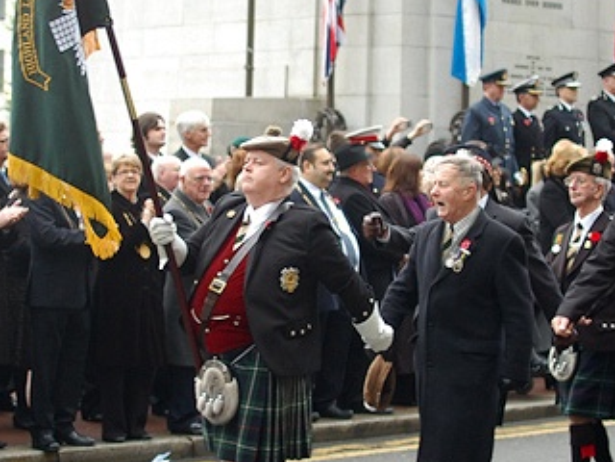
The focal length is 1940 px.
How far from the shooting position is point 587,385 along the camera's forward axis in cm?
1057

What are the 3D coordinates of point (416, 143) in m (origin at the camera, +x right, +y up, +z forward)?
(1.19, 0.96, 21.17)

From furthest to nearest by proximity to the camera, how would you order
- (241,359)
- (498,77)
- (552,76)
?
(552,76) > (498,77) > (241,359)

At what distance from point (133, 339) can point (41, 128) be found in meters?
3.67

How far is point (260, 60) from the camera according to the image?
863 inches

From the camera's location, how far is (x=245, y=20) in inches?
870

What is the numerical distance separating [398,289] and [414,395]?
6151 mm

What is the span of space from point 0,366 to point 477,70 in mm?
8329

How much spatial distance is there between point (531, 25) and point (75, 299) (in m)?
10.5

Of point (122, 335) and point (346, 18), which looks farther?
point (346, 18)

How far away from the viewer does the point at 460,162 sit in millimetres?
9539

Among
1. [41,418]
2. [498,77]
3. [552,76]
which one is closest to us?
[41,418]

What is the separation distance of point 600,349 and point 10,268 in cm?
472

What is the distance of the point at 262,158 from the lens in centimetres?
852

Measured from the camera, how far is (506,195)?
1741 centimetres

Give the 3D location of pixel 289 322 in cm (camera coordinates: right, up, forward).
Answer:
(-8, -39, 836)

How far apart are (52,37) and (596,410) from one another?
11.6ft

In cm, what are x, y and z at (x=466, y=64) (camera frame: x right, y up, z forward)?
(167, 176, 2045)

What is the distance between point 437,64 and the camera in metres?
21.4

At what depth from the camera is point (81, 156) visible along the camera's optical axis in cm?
988

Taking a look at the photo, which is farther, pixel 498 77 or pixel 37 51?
pixel 498 77

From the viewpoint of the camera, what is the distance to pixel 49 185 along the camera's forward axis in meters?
9.98

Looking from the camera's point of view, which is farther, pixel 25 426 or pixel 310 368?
pixel 25 426
